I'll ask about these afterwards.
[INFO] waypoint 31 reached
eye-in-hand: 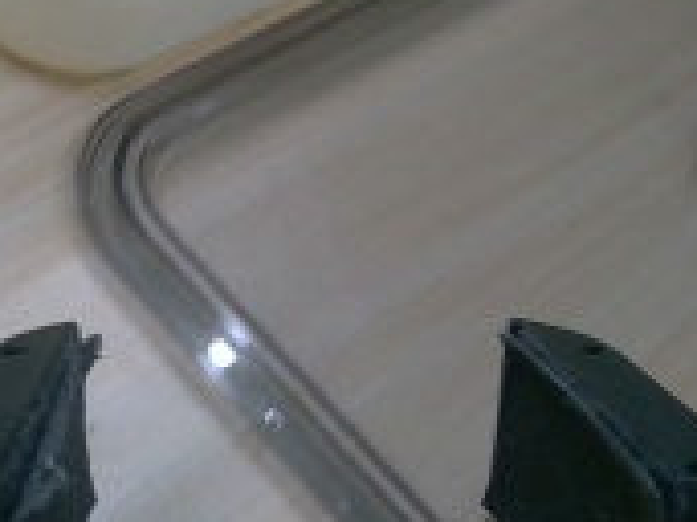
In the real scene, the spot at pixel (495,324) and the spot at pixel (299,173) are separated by 5.1 centimeters, point to point.
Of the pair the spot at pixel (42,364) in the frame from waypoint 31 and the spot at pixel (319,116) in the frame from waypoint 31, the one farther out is the spot at pixel (319,116) in the frame from waypoint 31.
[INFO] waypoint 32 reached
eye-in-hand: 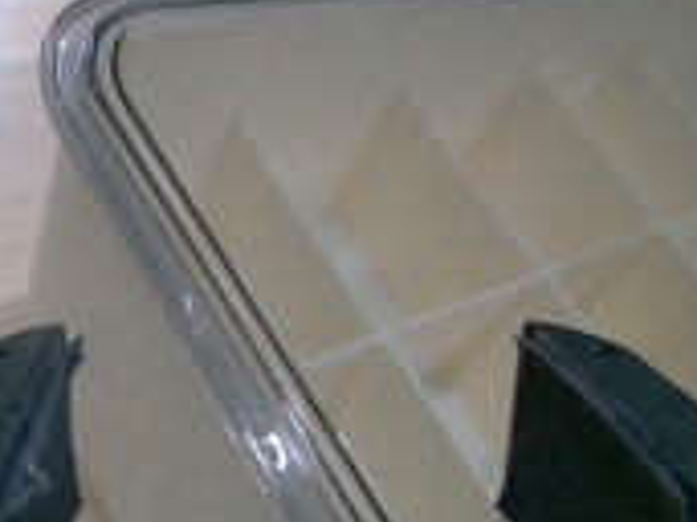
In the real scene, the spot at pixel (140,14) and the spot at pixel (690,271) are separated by 17.0 centimeters, point to point.
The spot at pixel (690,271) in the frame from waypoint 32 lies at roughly 26.1 centimeters from the camera.
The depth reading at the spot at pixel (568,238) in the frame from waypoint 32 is 28.4 centimeters.
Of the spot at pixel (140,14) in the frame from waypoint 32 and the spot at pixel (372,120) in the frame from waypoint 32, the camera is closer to the spot at pixel (140,14) in the frame from waypoint 32.
